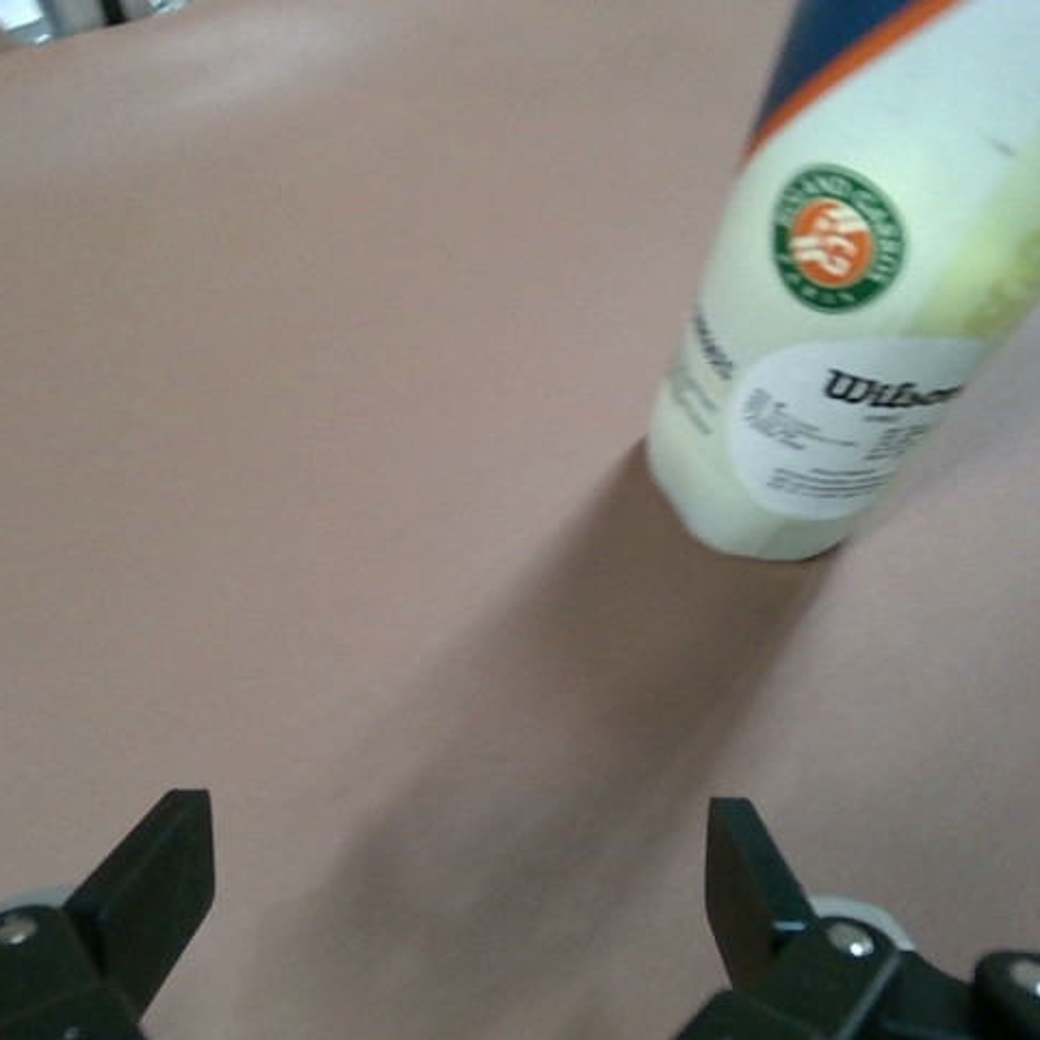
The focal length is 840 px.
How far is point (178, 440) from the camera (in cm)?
27.4
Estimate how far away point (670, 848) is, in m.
0.216
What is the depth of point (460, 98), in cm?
38.3
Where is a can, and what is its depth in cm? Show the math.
Pixel: (854, 326)
Edge pixels: (759, 115), (1016, 325)
Size in the image = √((1016 − 759)² + (325 − 115)²) = 332 px
Physical size ≈ 6.9 cm
Depth = focal length × physical size ÷ size in the image = 840 × 6.9 ÷ 332 = 17.5 cm
